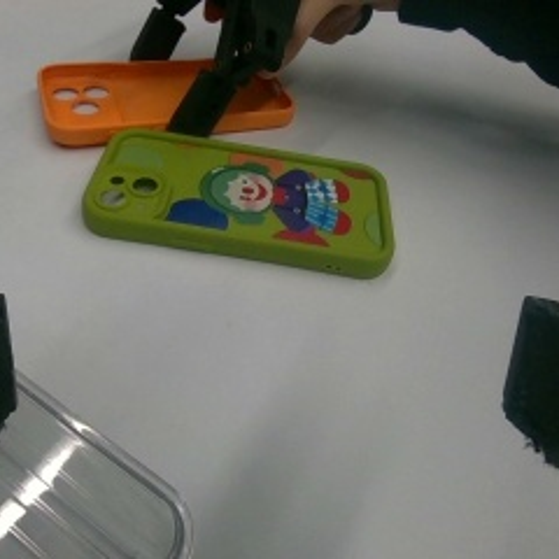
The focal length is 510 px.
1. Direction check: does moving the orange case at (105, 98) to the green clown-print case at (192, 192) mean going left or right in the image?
right
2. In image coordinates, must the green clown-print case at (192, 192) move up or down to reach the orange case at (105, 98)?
up
